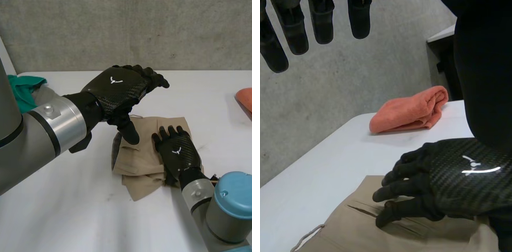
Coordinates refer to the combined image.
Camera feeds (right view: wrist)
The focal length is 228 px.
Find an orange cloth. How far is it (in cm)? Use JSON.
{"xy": [410, 113], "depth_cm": 61.3}
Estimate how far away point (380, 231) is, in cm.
30.2
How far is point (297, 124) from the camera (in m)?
0.802
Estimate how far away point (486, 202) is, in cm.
19.4
